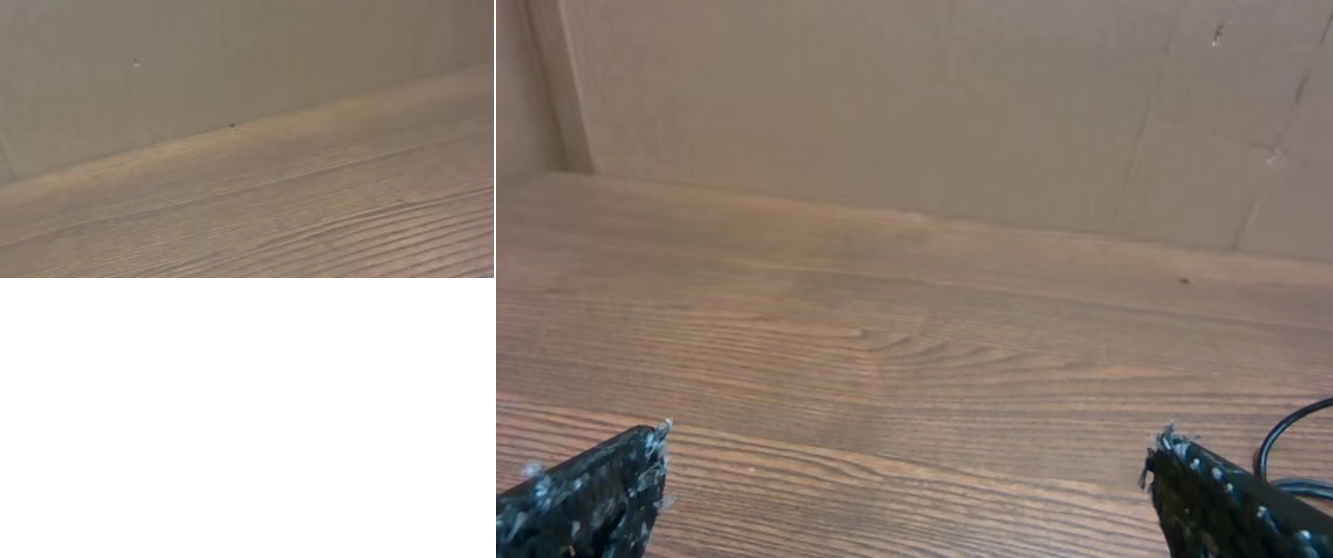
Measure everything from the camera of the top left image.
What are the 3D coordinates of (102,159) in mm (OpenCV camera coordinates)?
(-193, 28, 618)

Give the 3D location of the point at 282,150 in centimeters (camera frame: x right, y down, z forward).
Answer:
(3.8, 1.4, 55.7)

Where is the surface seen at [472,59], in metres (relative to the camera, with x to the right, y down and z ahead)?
(0.298, -0.106, 0.693)

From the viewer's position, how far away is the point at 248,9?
0.598 m

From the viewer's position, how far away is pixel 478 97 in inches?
23.53

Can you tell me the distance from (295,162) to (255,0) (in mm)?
211

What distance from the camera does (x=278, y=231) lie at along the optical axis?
0.423 m

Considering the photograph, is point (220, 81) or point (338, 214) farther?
point (220, 81)

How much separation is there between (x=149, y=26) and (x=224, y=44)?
3.81 inches

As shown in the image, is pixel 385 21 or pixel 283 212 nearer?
pixel 283 212

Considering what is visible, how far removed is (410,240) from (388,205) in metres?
0.051

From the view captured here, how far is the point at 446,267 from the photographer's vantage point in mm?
358

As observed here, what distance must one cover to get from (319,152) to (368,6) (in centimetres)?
21.5

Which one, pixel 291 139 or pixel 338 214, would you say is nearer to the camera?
pixel 338 214

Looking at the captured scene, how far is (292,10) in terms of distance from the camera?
61.1cm

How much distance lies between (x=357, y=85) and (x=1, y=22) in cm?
46.1

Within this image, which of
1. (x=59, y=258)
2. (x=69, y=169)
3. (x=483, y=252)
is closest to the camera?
(x=483, y=252)

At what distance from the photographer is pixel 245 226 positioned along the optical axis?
43.6cm

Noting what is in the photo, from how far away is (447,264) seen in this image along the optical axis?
36.0 centimetres

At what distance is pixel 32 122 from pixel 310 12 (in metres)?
0.379

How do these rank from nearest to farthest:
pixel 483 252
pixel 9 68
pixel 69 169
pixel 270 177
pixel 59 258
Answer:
pixel 483 252 → pixel 59 258 → pixel 270 177 → pixel 9 68 → pixel 69 169

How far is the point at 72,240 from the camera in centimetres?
45.6

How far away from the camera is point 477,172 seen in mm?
459
